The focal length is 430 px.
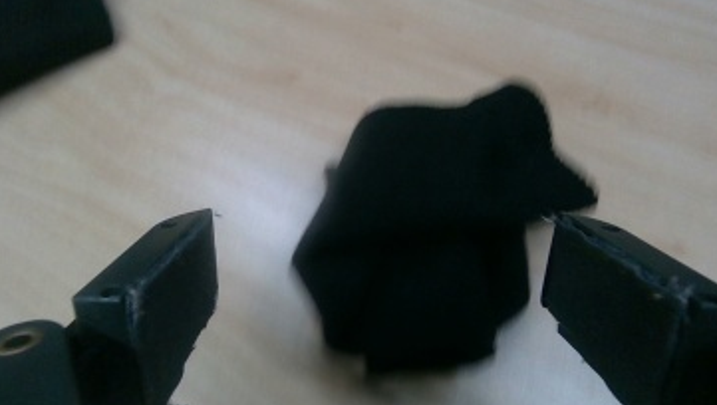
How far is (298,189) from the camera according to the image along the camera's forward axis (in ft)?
0.573

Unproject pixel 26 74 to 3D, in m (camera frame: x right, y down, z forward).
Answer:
(-0.160, -0.062, 0.200)

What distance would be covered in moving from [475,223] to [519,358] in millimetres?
46

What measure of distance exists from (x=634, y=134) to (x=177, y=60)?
218 mm

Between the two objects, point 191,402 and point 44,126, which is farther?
point 44,126

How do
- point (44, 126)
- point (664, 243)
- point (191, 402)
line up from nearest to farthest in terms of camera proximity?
1. point (191, 402)
2. point (664, 243)
3. point (44, 126)

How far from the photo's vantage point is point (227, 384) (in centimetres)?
13.3

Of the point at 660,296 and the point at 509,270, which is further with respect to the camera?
the point at 509,270

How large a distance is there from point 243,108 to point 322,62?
4.8 cm

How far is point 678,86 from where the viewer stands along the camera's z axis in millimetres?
213

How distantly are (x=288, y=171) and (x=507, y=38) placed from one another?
0.454 feet

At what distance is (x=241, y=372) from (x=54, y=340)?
0.275 feet

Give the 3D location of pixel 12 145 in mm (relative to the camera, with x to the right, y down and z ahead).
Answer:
(-154, -25, 184)

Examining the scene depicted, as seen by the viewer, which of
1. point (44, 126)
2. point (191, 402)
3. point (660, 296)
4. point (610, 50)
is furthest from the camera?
point (610, 50)

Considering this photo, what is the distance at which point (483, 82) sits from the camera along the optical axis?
0.212 meters

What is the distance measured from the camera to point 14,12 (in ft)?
0.657

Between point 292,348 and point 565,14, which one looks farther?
point 565,14

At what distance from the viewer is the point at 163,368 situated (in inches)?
2.81

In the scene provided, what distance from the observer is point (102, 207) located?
0.168 meters

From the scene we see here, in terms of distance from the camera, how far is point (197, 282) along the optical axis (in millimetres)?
85

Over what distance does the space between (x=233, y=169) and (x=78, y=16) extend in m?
0.121

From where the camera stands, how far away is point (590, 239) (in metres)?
0.084

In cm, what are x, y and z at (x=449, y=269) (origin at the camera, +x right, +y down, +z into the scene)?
(2.8, 2.0, 13.2)
